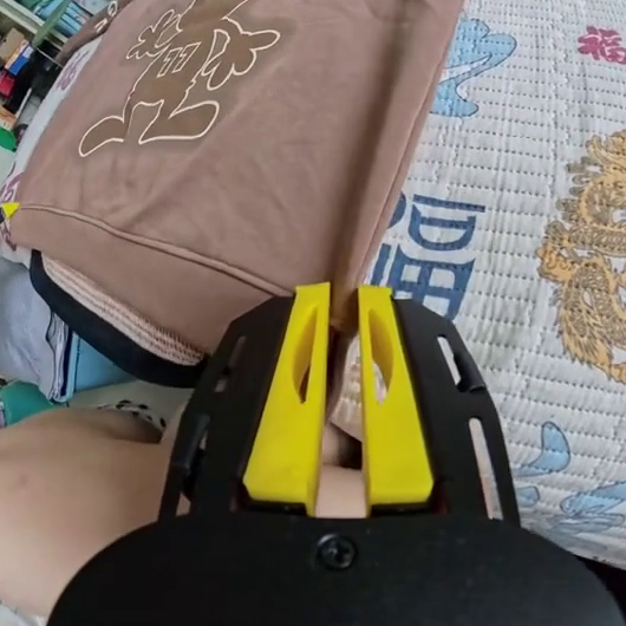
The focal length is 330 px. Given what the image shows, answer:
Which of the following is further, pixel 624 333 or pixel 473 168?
pixel 473 168

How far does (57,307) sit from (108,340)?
0.18 m

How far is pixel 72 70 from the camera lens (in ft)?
2.26

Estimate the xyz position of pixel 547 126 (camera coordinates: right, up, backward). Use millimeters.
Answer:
(202, 160, -215)

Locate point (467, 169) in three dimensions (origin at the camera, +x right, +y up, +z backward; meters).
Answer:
(0.128, 0.119, -0.244)

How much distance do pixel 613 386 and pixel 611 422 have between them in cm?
2.7

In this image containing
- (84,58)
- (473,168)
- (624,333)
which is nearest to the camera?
(624,333)

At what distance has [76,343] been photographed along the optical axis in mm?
878

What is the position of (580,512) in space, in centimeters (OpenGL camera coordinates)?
(21.7, -17.0, -19.1)

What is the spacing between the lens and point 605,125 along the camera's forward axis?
0.620 feet

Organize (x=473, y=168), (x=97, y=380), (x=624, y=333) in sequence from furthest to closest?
(x=97, y=380) → (x=473, y=168) → (x=624, y=333)

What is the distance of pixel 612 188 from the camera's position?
0.19 meters

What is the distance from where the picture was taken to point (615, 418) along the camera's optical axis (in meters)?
0.18

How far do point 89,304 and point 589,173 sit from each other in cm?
61.6

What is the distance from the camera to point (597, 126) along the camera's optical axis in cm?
19.3

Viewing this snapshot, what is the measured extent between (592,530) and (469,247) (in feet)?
0.92

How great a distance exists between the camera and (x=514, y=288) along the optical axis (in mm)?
221

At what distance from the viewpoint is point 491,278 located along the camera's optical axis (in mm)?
230

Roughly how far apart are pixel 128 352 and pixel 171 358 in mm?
93

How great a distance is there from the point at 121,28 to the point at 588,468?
1.06m

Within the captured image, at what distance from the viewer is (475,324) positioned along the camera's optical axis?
23.2 centimetres
